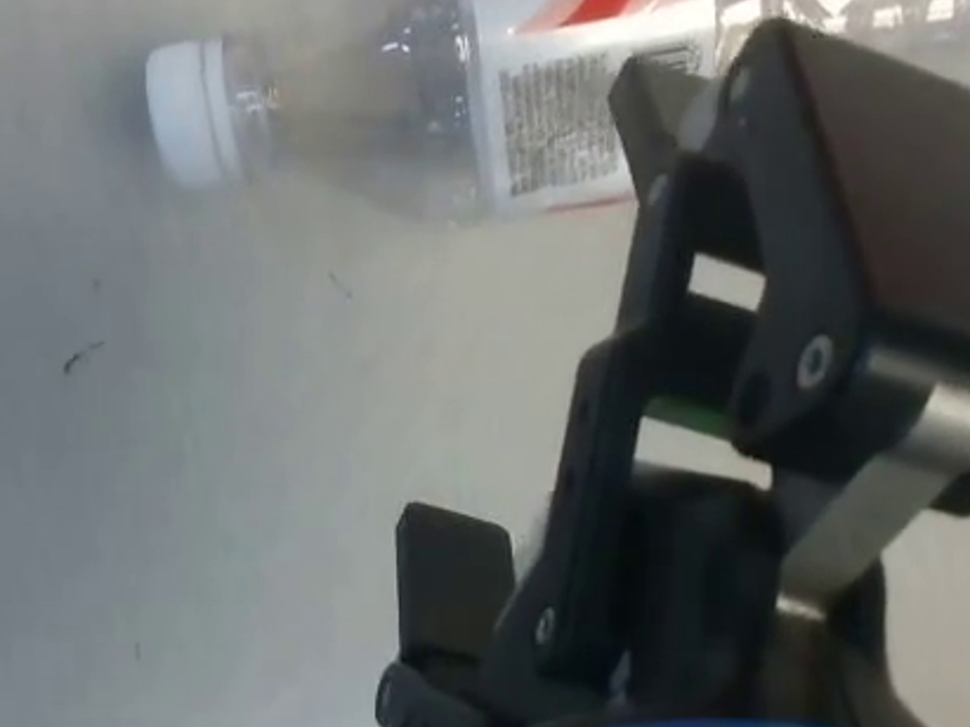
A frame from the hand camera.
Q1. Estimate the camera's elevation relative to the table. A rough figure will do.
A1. Approximately 35 cm

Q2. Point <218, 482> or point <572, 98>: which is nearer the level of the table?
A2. Point <218, 482>

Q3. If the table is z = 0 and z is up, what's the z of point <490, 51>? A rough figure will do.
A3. Approximately 6 cm

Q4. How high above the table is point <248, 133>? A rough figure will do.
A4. Approximately 5 cm

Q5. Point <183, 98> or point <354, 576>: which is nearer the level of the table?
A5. Point <354, 576>

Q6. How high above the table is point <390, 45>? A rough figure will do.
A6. Approximately 4 cm

